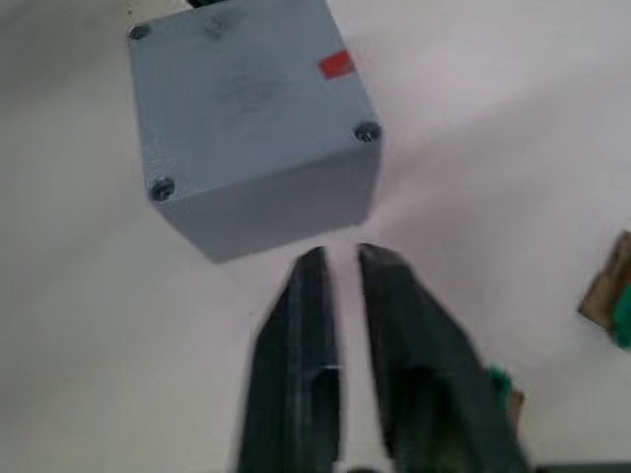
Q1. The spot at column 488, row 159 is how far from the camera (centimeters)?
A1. 17.2 cm

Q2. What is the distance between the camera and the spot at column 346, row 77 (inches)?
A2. 5.0 in

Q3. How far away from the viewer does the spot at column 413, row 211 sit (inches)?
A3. 6.5 in

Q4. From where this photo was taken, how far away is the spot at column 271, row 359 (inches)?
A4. 2.6 in

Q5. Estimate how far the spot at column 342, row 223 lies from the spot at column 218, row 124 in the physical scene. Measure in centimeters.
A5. 6.5 cm

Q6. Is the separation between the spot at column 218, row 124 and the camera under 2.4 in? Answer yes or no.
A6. No

